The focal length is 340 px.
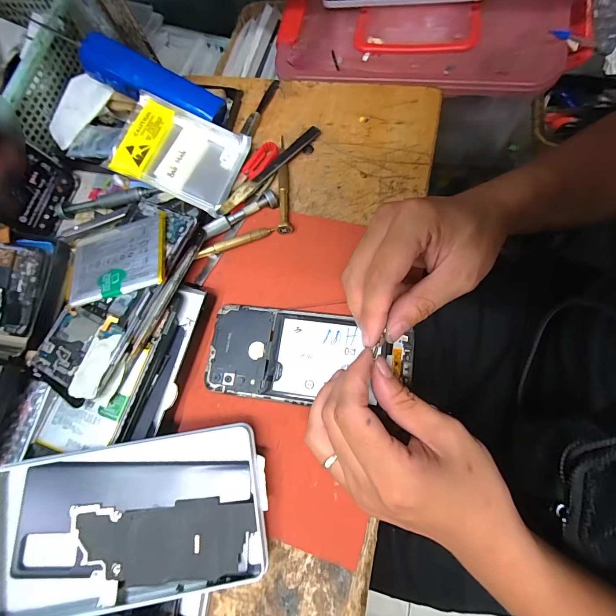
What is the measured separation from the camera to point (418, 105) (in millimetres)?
326

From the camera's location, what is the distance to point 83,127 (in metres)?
0.352

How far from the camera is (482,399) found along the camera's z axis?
385 mm

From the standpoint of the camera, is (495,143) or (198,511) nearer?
(198,511)

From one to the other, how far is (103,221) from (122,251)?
7.7cm

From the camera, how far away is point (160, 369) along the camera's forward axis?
0.280 m

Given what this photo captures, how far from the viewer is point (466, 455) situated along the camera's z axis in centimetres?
19.4

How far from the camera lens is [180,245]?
27.5 cm

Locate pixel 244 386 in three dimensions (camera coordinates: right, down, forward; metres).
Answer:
(-0.050, 0.063, 0.268)

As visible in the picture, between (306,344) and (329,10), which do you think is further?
(329,10)

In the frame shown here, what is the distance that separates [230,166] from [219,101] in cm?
6.0

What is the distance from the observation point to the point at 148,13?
0.501 metres

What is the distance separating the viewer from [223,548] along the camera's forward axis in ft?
0.757

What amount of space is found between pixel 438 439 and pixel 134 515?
21.0 centimetres

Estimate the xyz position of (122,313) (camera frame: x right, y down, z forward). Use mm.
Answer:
(-143, 5, 261)

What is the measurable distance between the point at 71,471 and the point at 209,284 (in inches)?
6.70

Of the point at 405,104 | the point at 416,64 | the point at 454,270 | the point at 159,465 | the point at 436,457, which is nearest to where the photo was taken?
the point at 436,457

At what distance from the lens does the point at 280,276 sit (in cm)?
29.9

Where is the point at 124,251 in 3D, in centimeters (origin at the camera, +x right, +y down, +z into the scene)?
(-14.8, -4.5, 27.3)

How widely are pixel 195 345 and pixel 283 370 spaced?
0.271 ft

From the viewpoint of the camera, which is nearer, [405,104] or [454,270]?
[454,270]

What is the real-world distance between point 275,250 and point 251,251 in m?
0.022

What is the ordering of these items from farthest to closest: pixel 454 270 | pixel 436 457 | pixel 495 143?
pixel 495 143
pixel 454 270
pixel 436 457
